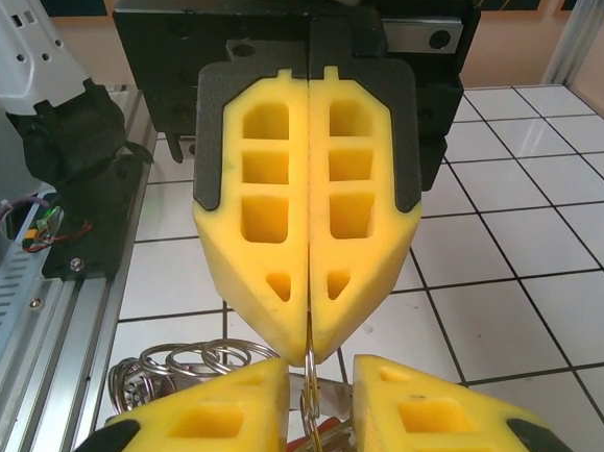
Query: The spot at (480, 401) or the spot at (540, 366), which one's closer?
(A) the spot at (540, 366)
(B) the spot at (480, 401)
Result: (B)
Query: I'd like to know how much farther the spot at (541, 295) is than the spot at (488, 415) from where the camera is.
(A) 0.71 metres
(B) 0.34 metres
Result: (B)
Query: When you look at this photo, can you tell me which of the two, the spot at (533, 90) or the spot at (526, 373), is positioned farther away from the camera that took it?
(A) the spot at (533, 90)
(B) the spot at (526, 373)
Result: (A)
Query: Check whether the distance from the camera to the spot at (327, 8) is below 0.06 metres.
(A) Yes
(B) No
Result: (B)
